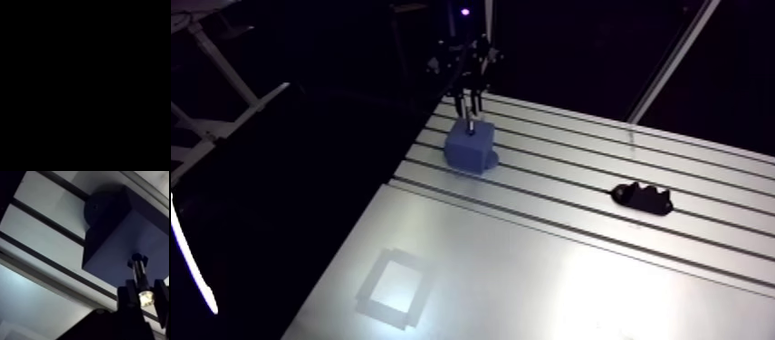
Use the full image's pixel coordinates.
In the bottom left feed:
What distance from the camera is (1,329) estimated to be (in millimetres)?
373

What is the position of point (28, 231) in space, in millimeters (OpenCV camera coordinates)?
(-69, -30, 278)

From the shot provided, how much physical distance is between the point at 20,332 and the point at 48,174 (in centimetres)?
26.8

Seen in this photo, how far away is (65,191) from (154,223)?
108mm

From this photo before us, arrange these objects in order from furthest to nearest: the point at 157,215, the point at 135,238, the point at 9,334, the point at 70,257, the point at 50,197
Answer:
the point at 9,334 → the point at 70,257 → the point at 50,197 → the point at 157,215 → the point at 135,238

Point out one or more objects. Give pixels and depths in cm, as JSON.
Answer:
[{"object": "bolt", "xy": [137, 271], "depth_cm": 18.6}]

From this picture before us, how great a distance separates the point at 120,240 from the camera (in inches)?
7.76

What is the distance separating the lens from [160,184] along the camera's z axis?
9.25 inches

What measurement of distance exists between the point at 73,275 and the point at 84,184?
0.129 meters

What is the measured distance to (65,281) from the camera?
12.63 inches

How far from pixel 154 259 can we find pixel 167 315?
0.081 meters

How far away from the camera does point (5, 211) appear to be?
0.871ft

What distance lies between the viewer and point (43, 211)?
0.262m

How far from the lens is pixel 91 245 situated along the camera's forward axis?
224 millimetres

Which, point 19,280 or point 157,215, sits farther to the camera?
point 19,280

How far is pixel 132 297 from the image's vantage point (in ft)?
0.480

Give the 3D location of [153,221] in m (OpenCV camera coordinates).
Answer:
(0.059, -0.030, 0.194)

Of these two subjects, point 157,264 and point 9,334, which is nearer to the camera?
point 157,264
